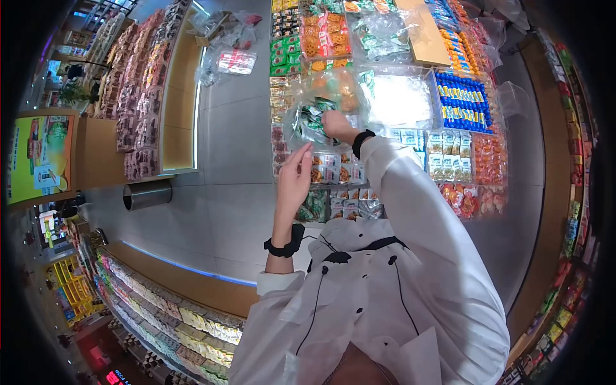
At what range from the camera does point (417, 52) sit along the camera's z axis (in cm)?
42.9

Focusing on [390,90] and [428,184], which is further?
[390,90]

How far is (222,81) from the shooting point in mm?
1631

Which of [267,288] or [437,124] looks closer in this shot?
[267,288]

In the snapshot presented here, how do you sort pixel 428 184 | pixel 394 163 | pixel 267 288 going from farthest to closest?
pixel 267 288, pixel 394 163, pixel 428 184

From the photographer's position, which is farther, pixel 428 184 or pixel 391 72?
pixel 391 72

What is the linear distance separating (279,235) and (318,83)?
607 mm

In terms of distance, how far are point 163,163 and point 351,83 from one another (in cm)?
155.3

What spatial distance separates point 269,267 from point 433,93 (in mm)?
747

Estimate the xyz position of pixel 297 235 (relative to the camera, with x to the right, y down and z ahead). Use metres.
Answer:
(-0.019, 0.102, 0.452)

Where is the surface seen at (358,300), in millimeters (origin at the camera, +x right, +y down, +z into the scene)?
(81, 168, 264)

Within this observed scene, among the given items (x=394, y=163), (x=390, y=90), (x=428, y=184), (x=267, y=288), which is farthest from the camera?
(x=390, y=90)

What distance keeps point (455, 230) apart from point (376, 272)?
0.194m

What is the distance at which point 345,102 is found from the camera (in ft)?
2.212

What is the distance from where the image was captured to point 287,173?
0.389 m

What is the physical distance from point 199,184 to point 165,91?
1.045 metres

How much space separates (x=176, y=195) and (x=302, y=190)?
7.370 ft

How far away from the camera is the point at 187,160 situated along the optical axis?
1659mm

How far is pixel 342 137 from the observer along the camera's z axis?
43.9 centimetres

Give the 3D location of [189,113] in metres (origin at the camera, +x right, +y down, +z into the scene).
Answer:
(-1.187, -0.803, 1.631)

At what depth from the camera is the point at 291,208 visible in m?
0.394

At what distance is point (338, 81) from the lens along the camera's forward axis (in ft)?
2.175

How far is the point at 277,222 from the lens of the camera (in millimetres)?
408
